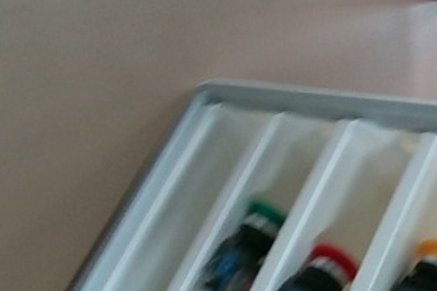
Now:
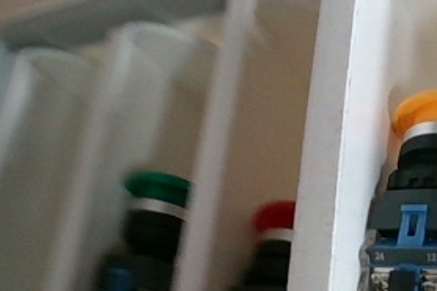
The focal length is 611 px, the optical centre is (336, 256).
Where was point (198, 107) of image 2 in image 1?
[306, 166]
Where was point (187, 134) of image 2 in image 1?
[294, 181]
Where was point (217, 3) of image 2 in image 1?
[335, 118]
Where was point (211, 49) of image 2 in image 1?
[323, 138]
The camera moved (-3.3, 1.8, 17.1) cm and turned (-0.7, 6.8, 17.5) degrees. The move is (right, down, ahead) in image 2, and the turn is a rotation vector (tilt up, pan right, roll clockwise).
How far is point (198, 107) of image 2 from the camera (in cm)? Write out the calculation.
In image 1: (306, 166)
Lens distortion: small
With the camera's turn undone = (306, 166) rotated by (0.7, -6.8, -17.5) degrees = (206, 182)
Parallax in y = 182 − 107 = 75 px
Pixels from centre = 182 − 256 = -74 px
Depth = (focal length × move down − pixels from centre × move ahead) / parallax = (611 × 1.8 − (-74) × 17.1) / 75 = (1099.8 − (-1265.4)) / 75 = 2365.2 / 75 = 31.5 cm
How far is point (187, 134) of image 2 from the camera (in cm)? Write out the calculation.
In image 1: (294, 181)
Lens distortion: small
With the camera's turn undone = (294, 181) rotated by (0.7, -6.8, -17.5) degrees = (199, 200)
Parallax in y = 200 − 134 = 66 px
Pixels from centre = 200 − 256 = -56 px
Depth = (focal length × move down − pixels from centre × move ahead) / parallax = (611 × 1.8 − (-56) × 17.1) / 66 = (1099.8 − (-957.6)) / 66 = 2057.4 / 66 = 31.2 cm
